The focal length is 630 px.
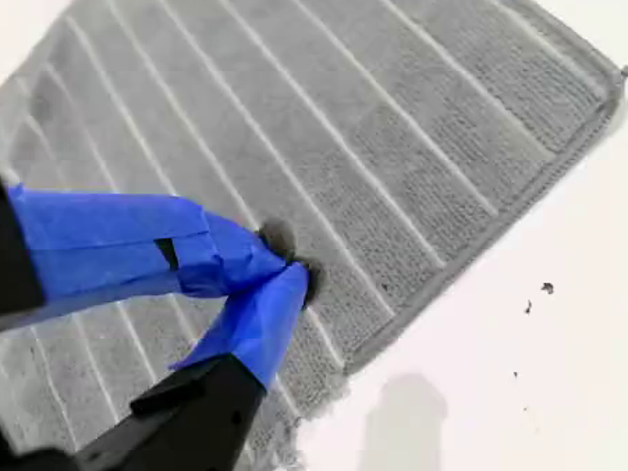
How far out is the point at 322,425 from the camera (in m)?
0.23

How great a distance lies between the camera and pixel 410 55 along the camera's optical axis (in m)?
0.24

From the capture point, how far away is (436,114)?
0.748 feet

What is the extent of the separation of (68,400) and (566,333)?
0.22 metres

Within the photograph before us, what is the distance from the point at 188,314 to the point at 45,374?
93mm

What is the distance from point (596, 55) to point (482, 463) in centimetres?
13.5

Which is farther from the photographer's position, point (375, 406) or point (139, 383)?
point (139, 383)

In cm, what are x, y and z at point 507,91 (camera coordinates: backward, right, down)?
(-21.5, 6.8, -5.0)

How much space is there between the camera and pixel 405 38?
0.24m

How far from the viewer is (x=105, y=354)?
29.2 centimetres

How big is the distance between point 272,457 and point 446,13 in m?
0.18

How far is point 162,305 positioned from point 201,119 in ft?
0.29

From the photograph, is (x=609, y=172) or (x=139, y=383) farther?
(x=139, y=383)

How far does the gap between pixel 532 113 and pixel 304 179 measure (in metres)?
0.09

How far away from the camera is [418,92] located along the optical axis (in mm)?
235

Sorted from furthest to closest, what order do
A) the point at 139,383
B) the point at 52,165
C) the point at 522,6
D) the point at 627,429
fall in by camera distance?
1. the point at 52,165
2. the point at 139,383
3. the point at 522,6
4. the point at 627,429

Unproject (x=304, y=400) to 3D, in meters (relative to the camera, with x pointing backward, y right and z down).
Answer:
(-0.232, -0.003, 0.059)

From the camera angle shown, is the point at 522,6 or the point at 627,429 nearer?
the point at 627,429

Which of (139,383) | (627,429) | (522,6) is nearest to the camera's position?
(627,429)

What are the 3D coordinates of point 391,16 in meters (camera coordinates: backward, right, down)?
(-0.252, 0.032, -0.089)

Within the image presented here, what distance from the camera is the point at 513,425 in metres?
0.19

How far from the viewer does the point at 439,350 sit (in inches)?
8.24

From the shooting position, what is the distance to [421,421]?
0.682 ft
